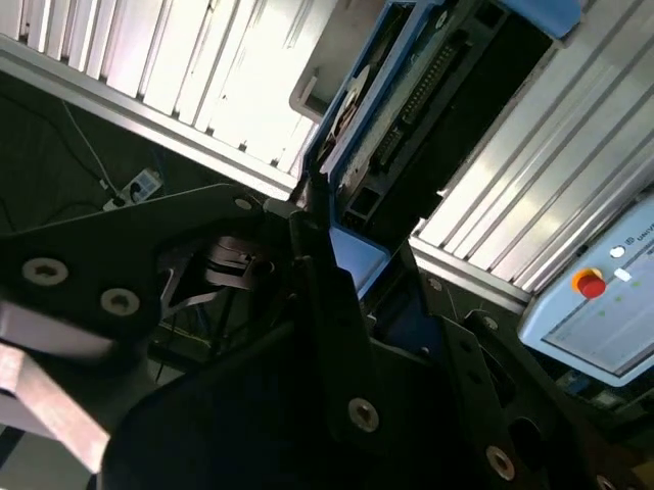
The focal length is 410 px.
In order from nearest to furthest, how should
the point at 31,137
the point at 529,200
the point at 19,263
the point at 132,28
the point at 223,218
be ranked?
the point at 19,263
the point at 223,218
the point at 132,28
the point at 529,200
the point at 31,137

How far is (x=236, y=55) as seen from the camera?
41.5 cm

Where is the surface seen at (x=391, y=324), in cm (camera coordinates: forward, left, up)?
(12.2, -2.0, -2.4)

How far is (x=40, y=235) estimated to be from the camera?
0.228 ft

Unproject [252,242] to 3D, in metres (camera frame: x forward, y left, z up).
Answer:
(0.103, 0.018, 0.000)

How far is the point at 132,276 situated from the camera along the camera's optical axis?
71mm

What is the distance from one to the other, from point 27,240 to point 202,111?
409 millimetres

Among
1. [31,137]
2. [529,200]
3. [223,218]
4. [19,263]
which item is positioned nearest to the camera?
[19,263]

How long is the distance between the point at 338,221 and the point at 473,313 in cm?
4.8

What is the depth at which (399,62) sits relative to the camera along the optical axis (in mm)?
124

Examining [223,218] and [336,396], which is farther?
[223,218]

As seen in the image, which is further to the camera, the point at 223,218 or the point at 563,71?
the point at 563,71

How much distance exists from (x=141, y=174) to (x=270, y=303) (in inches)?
55.55

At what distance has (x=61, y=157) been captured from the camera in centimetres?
133.8

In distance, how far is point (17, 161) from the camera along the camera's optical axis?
52.95 inches

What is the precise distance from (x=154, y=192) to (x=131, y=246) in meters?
1.434

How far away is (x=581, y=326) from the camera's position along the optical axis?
0.552 m

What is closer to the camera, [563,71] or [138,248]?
[138,248]

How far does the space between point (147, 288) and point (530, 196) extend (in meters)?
0.509

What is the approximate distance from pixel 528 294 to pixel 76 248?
0.598m

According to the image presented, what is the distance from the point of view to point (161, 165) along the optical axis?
1348 mm

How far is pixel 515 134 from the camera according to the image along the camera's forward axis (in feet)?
1.481

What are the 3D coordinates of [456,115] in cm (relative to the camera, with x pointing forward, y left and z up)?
(10.1, -3.3, 3.2)
